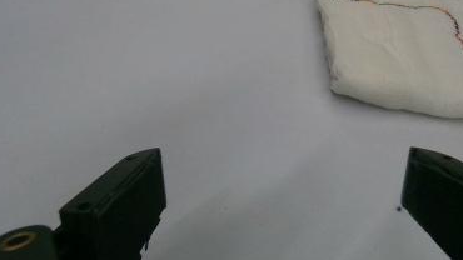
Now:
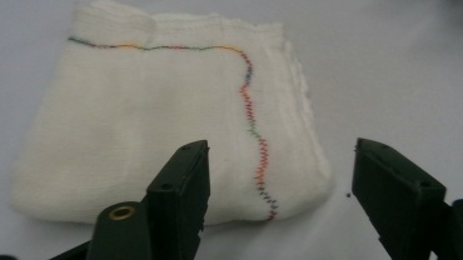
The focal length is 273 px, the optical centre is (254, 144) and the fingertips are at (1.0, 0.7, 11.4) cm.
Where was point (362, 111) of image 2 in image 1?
out of view
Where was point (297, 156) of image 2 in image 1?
out of view
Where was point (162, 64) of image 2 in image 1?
[393, 14]
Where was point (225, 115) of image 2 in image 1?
[452, 50]
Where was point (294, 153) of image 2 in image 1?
out of view
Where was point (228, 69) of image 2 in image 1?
[442, 21]
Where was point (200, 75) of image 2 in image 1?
[424, 23]
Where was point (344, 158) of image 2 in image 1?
out of view
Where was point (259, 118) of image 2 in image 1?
out of view
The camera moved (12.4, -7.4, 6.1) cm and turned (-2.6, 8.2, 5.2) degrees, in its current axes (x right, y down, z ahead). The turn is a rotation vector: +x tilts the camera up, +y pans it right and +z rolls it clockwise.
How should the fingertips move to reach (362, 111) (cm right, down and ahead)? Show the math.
Same point in image 1: out of view, so can't triangulate
Depth ≈ 18.3 cm
Right of the camera = (x − centre x) × depth / focal length = (362 − 254) × 18.3 / 273 = 7.2 cm
Down from the camera = (y − centre y) × depth / focal length = (111 − 144) × 18.3 / 273 = -2.2 cm
From the fingertips = (right, down, depth) − fingertips = (7.2, -2.2, 18.3) − (1.0, 0.7, 11.4) = (6.2, -2.9, 6.9) cm
Between the fingers? no
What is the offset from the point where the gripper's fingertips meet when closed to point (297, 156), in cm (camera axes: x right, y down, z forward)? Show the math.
Same point in image 1: out of view, so can't triangulate
Depth ≈ 14.4 cm
Right of the camera = (x − centre x) × depth / focal length = (297 − 254) × 14.4 / 273 = 2.3 cm
Down from the camera = (y − centre y) × depth / focal length = (156 − 144) × 14.4 / 273 = 0.6 cm
From the fingertips = (right, down, depth) − fingertips = (2.3, 0.6, 14.4) − (1.0, 0.7, 11.4) = (1.3, -0.1, 3.0) cm
Between the fingers? no
